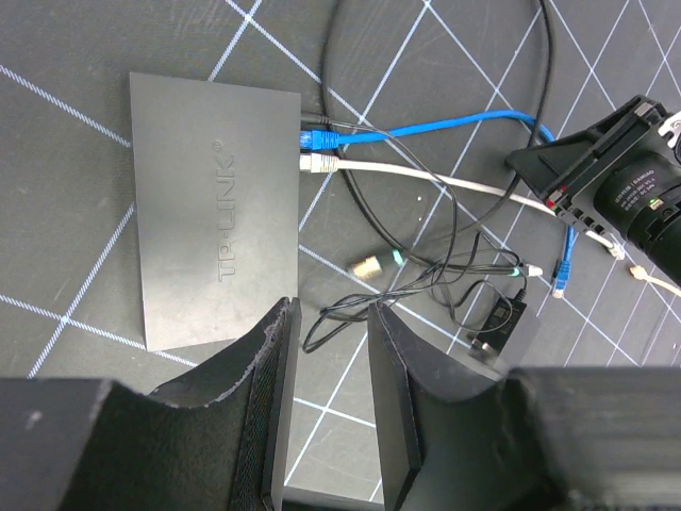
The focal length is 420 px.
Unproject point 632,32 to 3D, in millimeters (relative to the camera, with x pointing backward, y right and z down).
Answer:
(-469, 330, -255)

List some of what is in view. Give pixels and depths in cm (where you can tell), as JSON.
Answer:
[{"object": "switch", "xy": [214, 208], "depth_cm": 25.0}, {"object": "mat", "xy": [64, 139], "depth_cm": 22.8}, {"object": "blue cable", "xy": [426, 128]}, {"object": "white cable", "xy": [426, 176]}]

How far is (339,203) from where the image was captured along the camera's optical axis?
324 mm

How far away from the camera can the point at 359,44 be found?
12.03 inches

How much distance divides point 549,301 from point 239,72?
1.368ft

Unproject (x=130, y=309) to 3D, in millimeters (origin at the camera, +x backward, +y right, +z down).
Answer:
(-262, -133, 32)

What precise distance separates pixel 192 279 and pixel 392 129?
19.3 centimetres

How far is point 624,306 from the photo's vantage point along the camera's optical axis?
58.3 cm

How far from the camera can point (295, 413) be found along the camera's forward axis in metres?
0.34

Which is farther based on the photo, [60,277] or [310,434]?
[310,434]

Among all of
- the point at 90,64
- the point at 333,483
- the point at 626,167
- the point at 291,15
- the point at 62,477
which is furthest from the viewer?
the point at 333,483

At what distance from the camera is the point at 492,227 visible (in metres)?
0.41

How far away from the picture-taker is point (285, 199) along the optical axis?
0.27m

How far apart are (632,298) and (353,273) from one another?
1.570 feet

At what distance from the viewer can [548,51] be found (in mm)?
407

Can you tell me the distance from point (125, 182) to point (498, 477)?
261 mm

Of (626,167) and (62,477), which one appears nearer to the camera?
(62,477)

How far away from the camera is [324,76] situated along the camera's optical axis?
0.30 m
